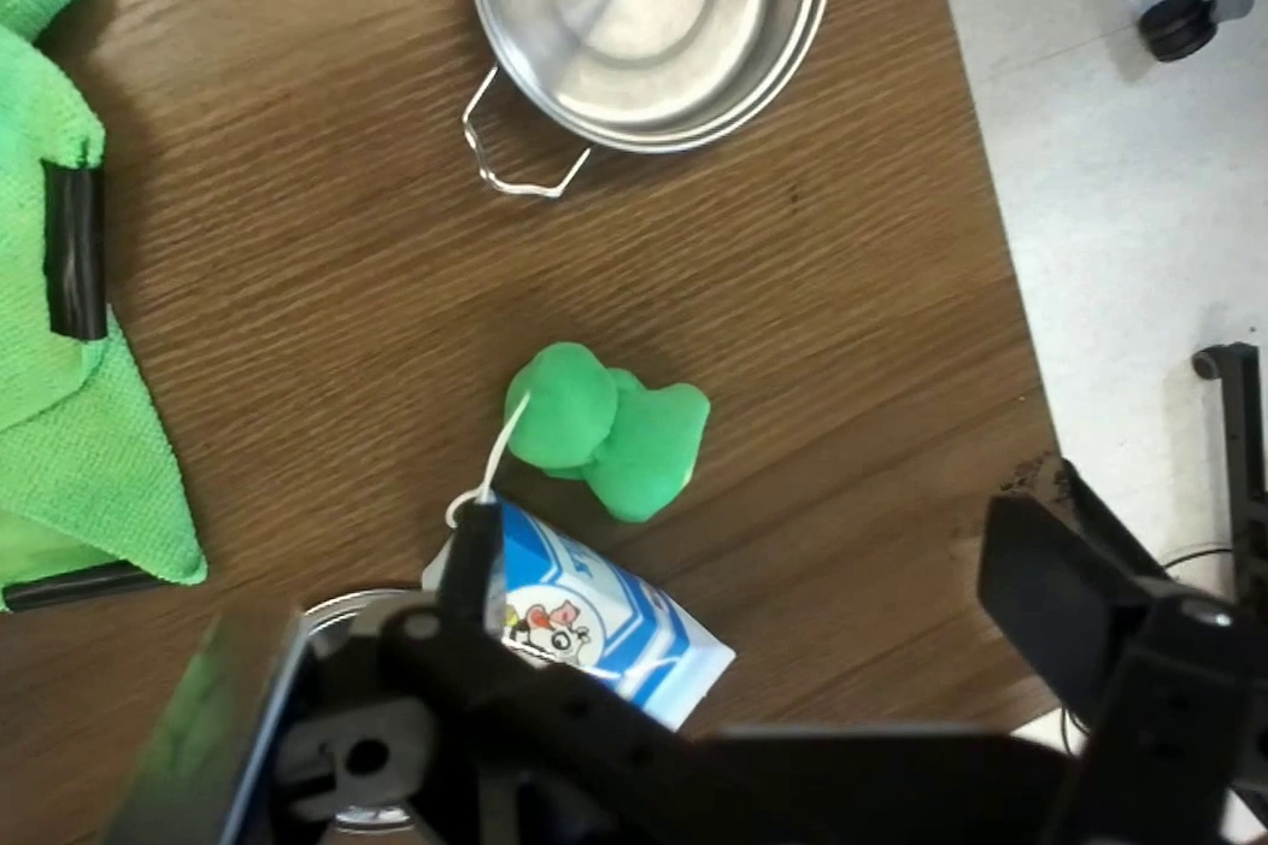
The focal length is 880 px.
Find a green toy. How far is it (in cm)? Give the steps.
Pixel: (611, 432)
Edge pixels: (506, 398), (693, 466)
Size in pixels = √((693 - 506)² + (466 - 398)²) = 199 px
Physical size ≈ 6.1 cm
Distance from the camera = focal length · physical size / size in pixels = 880 · 6.1 / 199 = 27.0 cm
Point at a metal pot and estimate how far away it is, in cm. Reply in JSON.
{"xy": [649, 74], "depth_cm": 26.2}
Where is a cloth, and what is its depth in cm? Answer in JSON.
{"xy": [0, 459], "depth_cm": 25.9}
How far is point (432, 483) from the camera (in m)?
0.295
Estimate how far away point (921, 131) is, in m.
0.290
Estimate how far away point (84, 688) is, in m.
0.294
